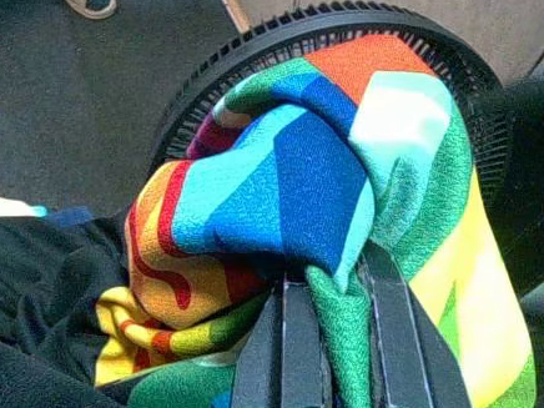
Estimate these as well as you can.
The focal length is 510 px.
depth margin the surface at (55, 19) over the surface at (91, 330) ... 37.8 in
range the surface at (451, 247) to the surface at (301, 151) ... 1.5 in
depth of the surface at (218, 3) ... 50.7 in
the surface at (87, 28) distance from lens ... 44.9 in
